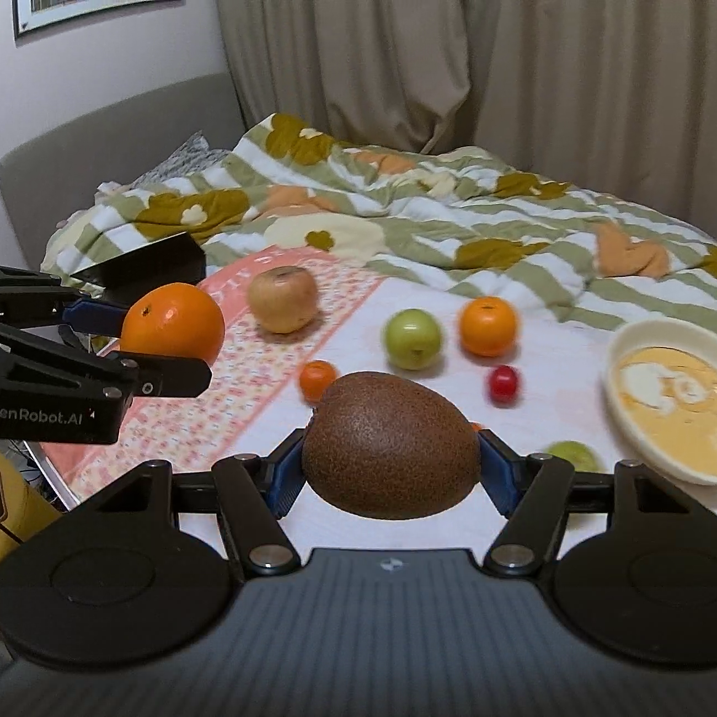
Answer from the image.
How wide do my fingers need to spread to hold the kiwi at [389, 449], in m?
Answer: Approx. 0.054 m.
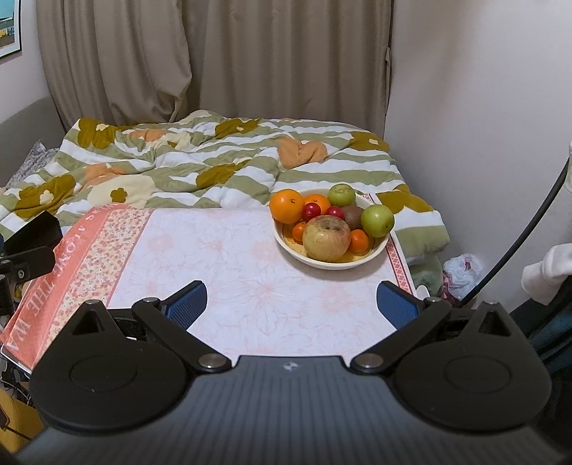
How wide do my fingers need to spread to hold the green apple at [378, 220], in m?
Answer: Approx. 0.053 m.
